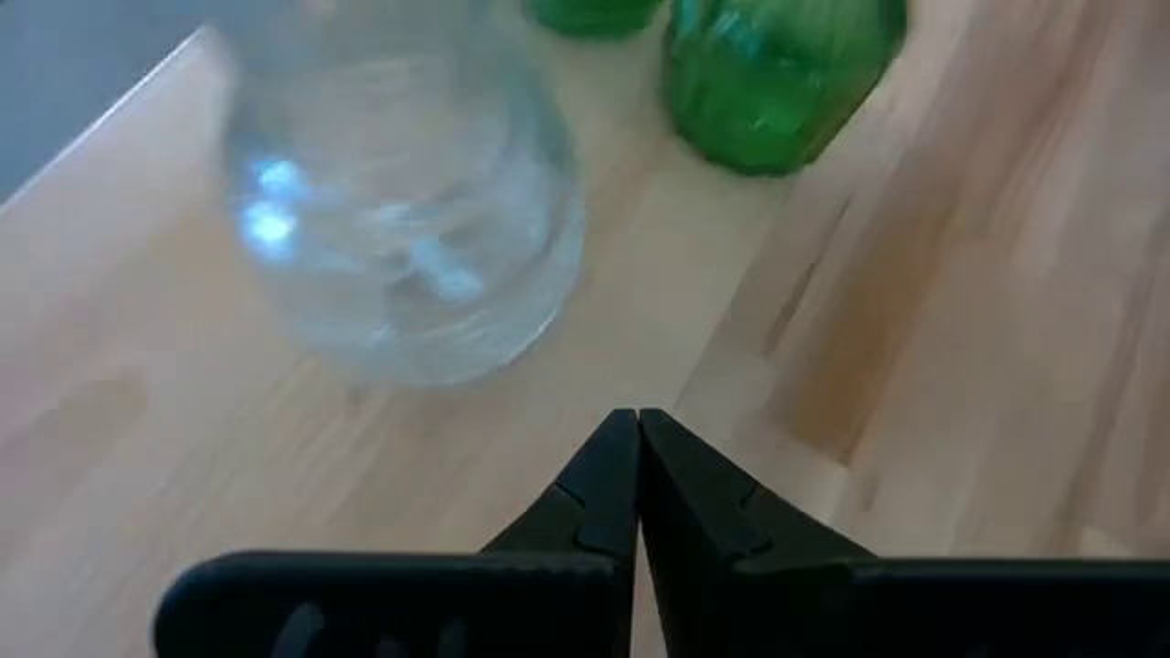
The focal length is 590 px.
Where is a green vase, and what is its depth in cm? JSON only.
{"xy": [777, 63], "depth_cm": 16.2}
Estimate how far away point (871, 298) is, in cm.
23.7
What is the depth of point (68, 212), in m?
0.168
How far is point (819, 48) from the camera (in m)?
0.158
